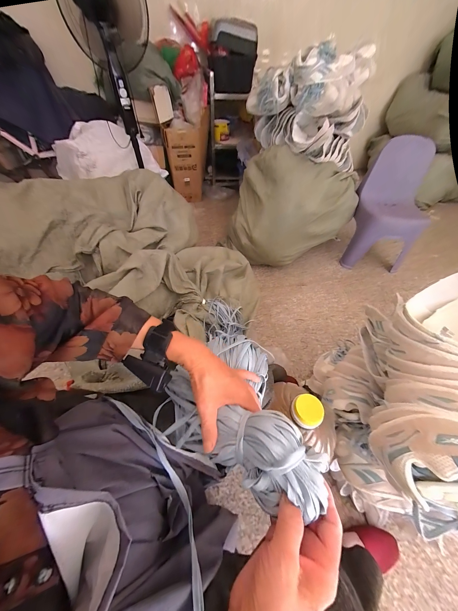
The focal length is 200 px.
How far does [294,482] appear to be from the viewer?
0.21 metres

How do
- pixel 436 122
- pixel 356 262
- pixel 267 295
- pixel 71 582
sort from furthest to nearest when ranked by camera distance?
pixel 436 122 > pixel 356 262 > pixel 267 295 > pixel 71 582

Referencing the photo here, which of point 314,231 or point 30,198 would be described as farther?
point 314,231

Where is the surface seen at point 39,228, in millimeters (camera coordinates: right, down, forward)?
(-634, -257, 681)

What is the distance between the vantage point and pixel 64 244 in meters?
0.75

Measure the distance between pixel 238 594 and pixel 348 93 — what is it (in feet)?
4.34

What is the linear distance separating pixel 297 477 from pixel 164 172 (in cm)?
162.8

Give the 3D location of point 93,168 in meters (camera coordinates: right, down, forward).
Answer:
(-0.897, -0.907, 1.353)

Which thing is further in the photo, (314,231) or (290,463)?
(314,231)

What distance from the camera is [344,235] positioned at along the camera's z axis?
1.37m

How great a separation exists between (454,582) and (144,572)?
86.2cm

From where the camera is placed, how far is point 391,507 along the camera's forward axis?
1.438 feet

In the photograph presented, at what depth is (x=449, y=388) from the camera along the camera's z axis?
33.9 cm

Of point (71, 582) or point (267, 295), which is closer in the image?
point (71, 582)

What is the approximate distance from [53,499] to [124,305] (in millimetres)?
207

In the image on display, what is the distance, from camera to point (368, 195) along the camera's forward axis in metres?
1.12

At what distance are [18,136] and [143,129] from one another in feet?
3.35

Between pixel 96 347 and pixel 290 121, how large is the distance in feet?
3.71

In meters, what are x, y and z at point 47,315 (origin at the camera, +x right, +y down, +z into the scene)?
(-0.212, 0.012, 0.238)

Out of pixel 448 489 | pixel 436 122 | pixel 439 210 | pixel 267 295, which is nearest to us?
pixel 448 489

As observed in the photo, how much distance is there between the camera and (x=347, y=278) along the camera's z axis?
3.871 ft

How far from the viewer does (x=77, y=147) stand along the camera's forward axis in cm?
127.4

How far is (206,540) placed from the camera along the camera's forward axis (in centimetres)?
31.5
